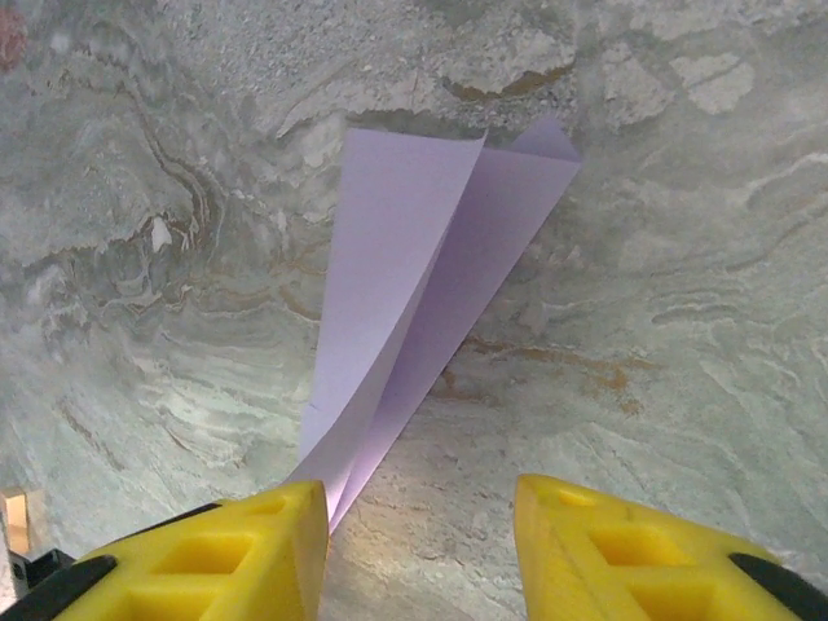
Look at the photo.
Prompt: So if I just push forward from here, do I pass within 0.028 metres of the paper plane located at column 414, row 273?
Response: yes

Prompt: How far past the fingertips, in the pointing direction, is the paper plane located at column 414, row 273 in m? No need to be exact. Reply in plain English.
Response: 0.08 metres along the approach axis.

